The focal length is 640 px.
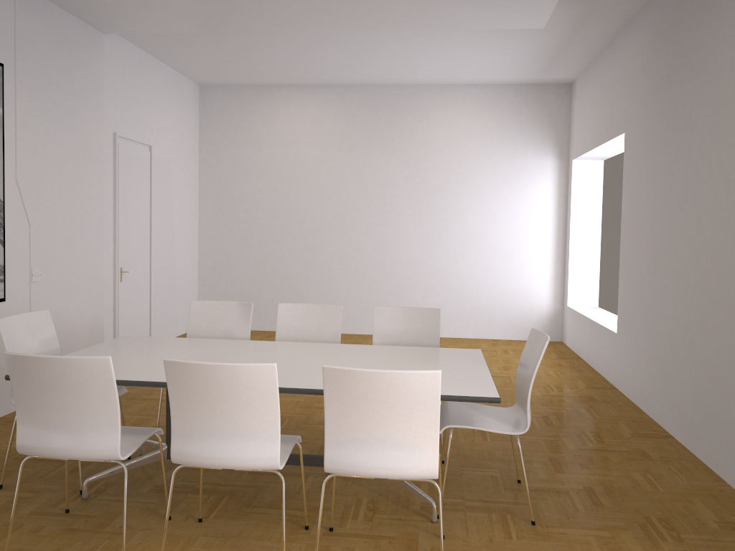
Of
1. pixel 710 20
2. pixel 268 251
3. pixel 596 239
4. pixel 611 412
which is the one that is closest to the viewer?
pixel 710 20

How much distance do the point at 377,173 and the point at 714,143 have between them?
525cm

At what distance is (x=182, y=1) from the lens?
5.24m

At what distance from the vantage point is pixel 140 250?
290 inches

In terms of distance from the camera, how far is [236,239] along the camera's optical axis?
360 inches

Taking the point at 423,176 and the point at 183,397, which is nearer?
the point at 183,397

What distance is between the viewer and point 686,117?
180 inches

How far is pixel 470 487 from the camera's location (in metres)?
3.67

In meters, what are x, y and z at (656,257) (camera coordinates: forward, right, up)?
(5.13, 2.33, 0.04)

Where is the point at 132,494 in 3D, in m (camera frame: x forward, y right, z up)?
(3.48, -1.28, -1.27)

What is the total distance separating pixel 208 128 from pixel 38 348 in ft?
19.2

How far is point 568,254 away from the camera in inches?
335

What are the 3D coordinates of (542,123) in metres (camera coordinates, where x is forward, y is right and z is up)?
(8.63, 2.38, 1.89)

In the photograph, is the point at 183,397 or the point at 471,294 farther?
the point at 471,294

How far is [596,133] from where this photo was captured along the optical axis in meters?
7.18

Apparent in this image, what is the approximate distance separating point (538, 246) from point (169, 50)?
5313 millimetres

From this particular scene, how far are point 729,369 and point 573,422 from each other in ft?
4.65

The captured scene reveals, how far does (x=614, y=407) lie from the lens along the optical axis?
5.45 metres

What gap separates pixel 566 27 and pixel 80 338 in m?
5.52

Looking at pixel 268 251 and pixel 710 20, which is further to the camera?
pixel 268 251

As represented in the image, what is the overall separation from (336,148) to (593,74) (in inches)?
137

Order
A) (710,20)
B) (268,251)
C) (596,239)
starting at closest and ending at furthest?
(710,20) < (596,239) < (268,251)

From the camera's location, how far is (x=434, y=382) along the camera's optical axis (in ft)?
8.21
